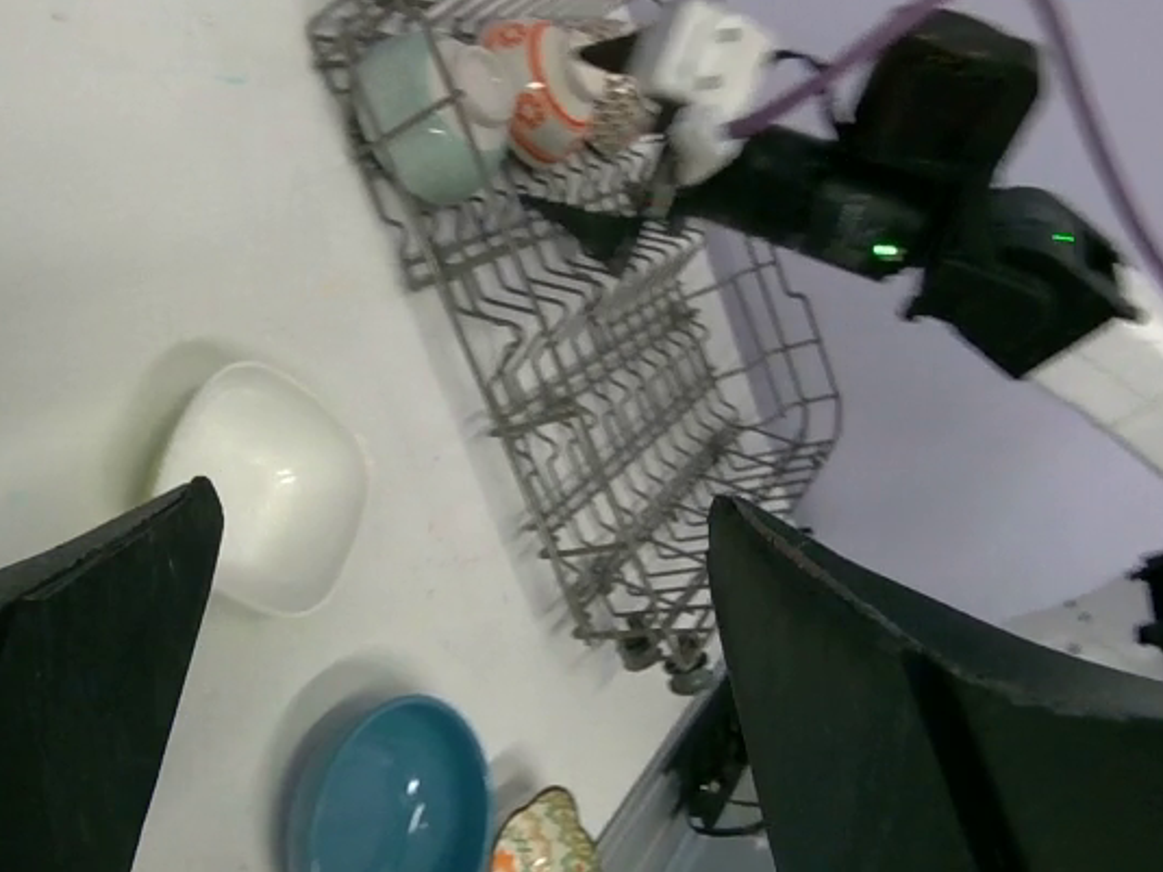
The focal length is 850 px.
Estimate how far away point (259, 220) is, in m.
0.451
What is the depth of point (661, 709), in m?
0.658
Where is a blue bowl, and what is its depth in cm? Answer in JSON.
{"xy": [390, 814], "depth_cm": 43.9}
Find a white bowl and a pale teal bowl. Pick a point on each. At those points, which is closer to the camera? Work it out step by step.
White bowl: pixel (288, 468), depth ≈ 43.4 cm
Pale teal bowl: pixel (433, 162), depth ≈ 51.1 cm
Comparison: 43.4 < 51.1
Answer: white bowl
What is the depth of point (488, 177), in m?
0.515
